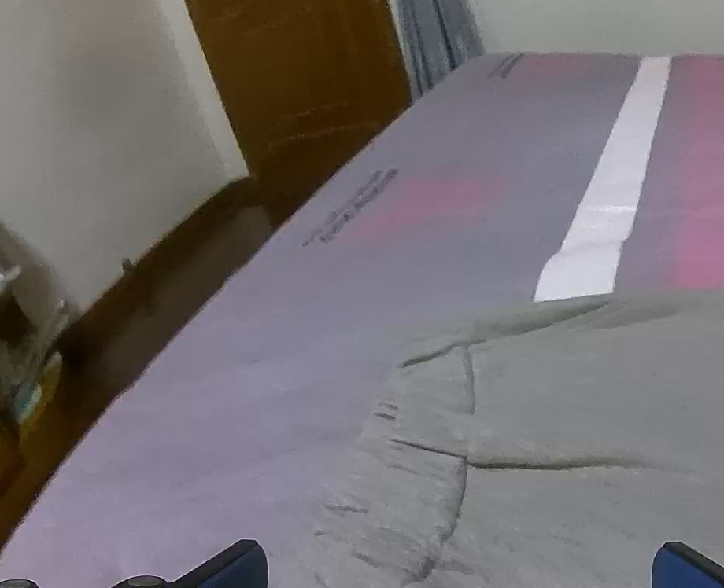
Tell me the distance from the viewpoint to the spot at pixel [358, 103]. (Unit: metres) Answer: Roughly 1.998 metres from the viewpoint.
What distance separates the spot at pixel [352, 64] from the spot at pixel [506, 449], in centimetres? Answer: Roughly 186.4 centimetres.
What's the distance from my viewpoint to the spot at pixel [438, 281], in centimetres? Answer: Looks like 46.2 centimetres.
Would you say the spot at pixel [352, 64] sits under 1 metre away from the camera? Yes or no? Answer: no
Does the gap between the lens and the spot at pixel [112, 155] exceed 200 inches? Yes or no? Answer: no
